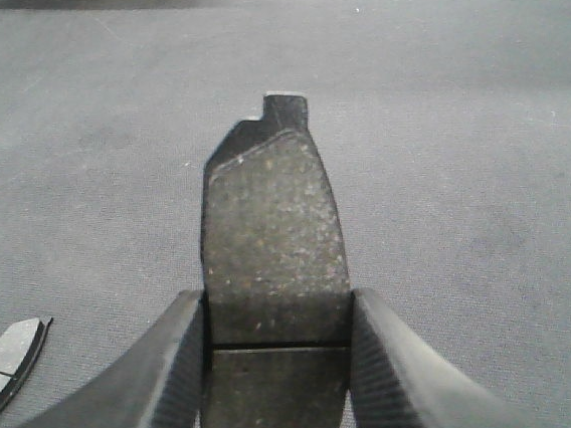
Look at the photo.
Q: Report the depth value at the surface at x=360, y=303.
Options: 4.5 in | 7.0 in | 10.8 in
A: 4.5 in
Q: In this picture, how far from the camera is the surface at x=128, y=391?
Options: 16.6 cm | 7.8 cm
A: 7.8 cm
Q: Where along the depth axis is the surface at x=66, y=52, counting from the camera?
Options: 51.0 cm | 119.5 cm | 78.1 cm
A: 78.1 cm
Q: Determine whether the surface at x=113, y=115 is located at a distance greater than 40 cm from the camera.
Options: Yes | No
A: Yes
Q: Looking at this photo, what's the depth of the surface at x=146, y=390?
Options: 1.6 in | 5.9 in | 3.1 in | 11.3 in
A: 3.1 in
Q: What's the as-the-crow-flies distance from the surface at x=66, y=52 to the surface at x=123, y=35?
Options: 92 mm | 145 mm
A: 92 mm
